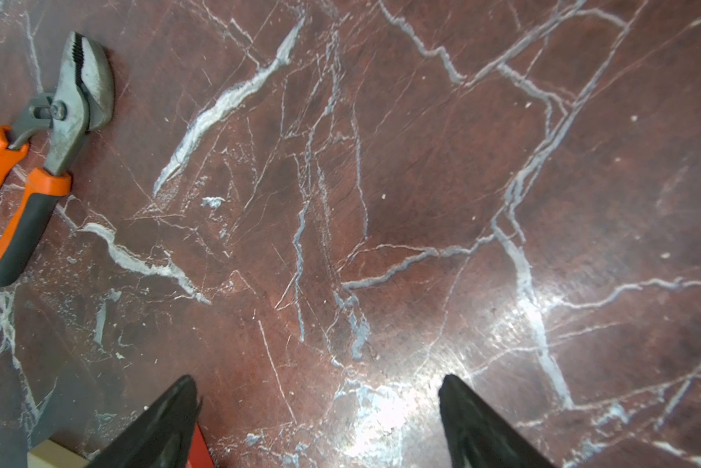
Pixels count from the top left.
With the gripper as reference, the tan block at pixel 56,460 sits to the left.
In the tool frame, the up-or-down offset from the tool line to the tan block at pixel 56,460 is 16.7 cm down.
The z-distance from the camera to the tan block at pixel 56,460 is 22.3 cm.
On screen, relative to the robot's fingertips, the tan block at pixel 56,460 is lower.
